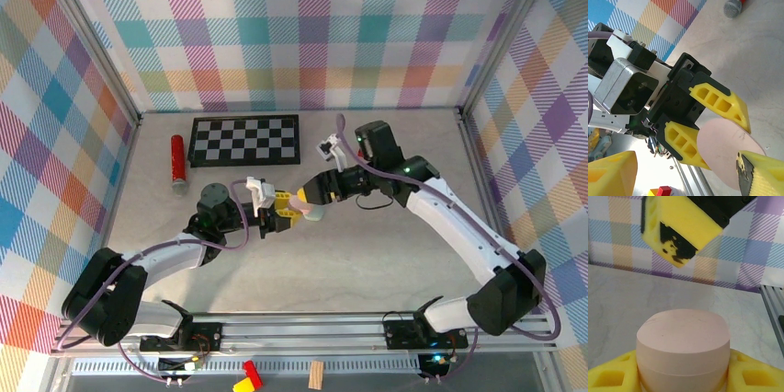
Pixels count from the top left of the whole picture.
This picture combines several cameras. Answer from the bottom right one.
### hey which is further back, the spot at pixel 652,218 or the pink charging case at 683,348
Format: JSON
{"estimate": "spot at pixel 652,218"}

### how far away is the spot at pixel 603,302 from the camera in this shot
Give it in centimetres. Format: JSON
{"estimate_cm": 50.3}

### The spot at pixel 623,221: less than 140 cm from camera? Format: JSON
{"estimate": true}

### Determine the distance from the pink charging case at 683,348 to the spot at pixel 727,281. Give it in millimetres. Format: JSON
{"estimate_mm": 697}

